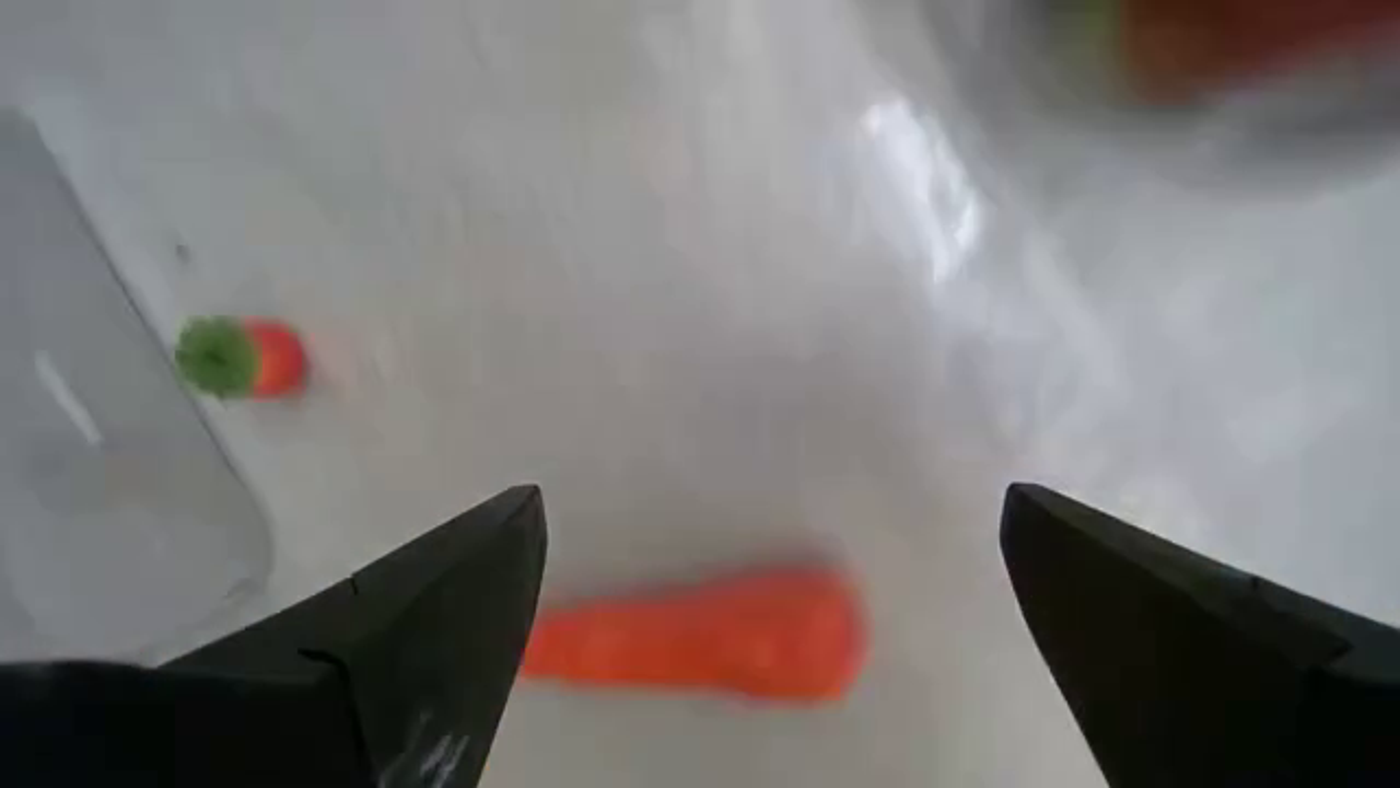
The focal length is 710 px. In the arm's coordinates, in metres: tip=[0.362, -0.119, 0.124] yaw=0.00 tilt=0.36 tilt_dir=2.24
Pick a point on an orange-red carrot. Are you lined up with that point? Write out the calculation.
Orange-red carrot: at (755, 633)
Where the gripper would land: (824, 420)
Gap right in the image ≈ -0.018 m
Gap up in the image ≈ -0.064 m
Image right, in the arm's axes = (cos(yaw), sin(yaw)) = (cos(0.00), sin(0.00)) = (1.000, 0.000)
Image up, in the arm's axes = (-sin(yaw), cos(yaw)) = (0.000, 1.000)
Move = gap right · image right + gap up · image up = -0.018 · (1.000, 0.000) + (-0.064) · (0.000, 1.000) = (-0.018, -0.064) m
New position = tip + move = (0.362, -0.119) + (-0.018, -0.064) = (0.344, -0.183) m
Length of the move = √((-0.018)² + (-0.064)²) = 0.066 m
Lined up (within 0.02 m)? 0.066 ≥ 0.02, so no
